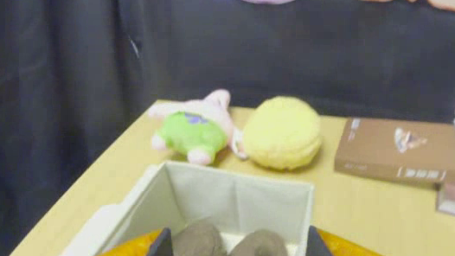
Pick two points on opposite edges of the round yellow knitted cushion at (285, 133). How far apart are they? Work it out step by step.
Actual span: about 15.0 cm
Opposite edges: (243, 133), (319, 133)
Span in the image = 319 - 243 = 76 px
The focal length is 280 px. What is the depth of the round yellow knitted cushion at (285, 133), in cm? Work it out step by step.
Depth = focal length * actual span / span in the image = 280 * 15.0 / 76 = 55.3 cm
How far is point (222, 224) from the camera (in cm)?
40.4
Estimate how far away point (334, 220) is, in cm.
45.7
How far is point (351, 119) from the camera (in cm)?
66.8
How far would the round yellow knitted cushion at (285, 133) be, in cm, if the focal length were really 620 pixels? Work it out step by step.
Depth = focal length * actual span / span in the image = 620 * 15.0 / 76 = 122.4 cm
